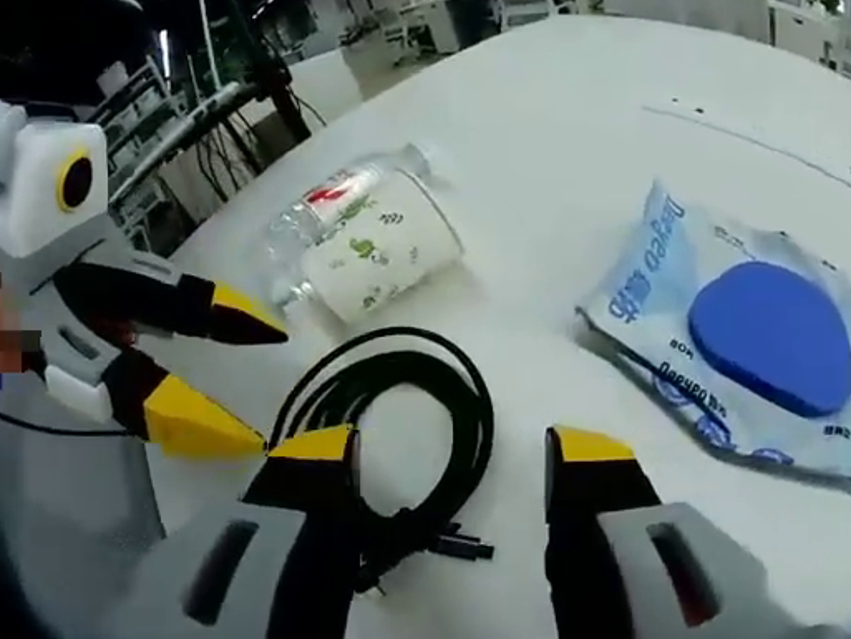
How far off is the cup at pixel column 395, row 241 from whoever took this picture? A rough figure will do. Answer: 18 cm
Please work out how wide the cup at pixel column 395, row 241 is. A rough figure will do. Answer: 6 cm
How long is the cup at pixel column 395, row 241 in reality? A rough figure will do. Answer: 8 cm
